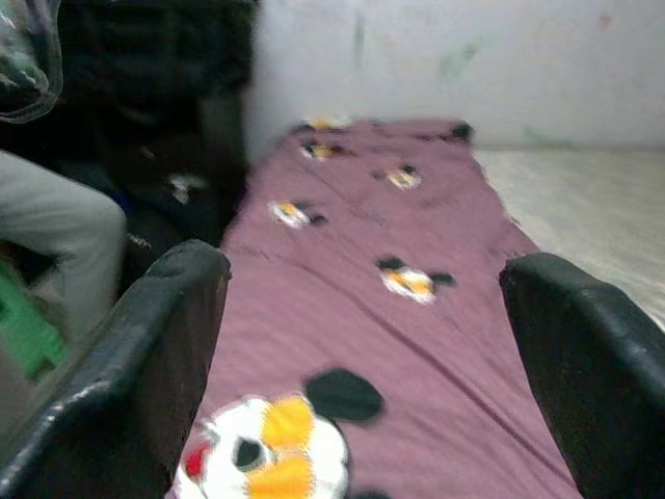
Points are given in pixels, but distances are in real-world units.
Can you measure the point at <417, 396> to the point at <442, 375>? Estimated: 51 mm.
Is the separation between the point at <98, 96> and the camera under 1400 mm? Yes.
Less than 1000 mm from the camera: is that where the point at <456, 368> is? Yes.
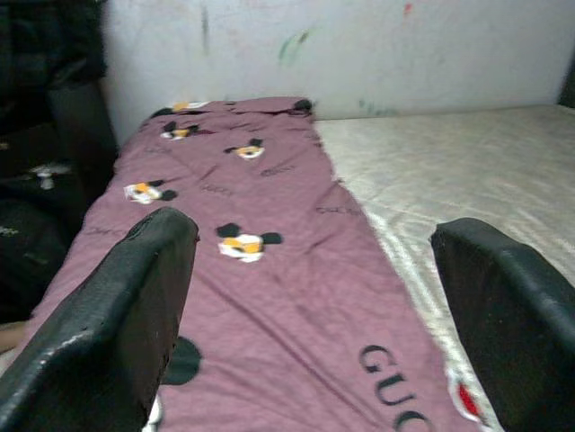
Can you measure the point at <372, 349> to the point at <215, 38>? Estimated: 1167 mm.
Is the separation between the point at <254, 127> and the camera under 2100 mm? Yes.
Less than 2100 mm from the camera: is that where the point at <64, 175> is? Yes.
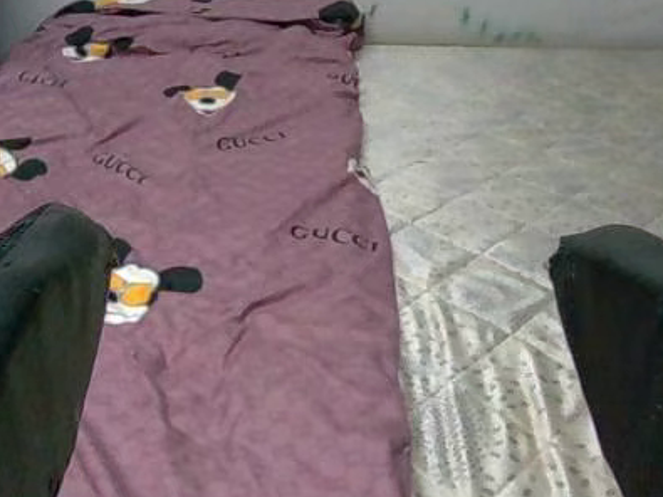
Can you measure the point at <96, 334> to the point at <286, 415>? Estimated: 469 mm.
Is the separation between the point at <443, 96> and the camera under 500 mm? No.
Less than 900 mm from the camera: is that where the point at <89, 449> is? Yes.
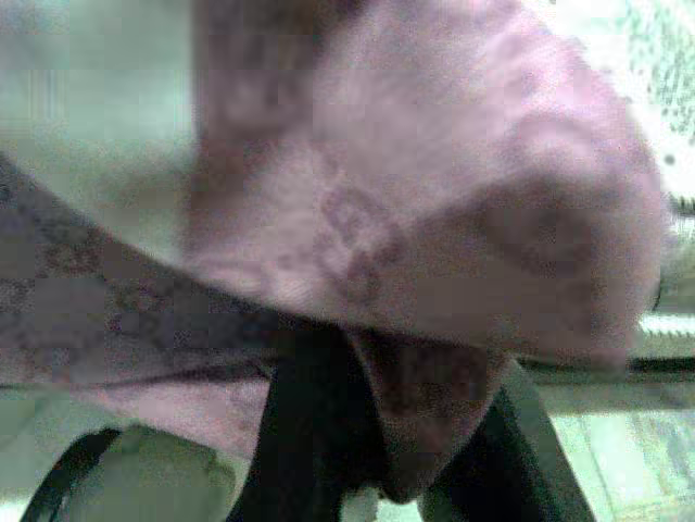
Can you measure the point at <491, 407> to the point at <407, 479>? Estimated: 16 mm.
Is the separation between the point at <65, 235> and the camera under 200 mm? Yes.
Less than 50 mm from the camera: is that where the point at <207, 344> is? No.
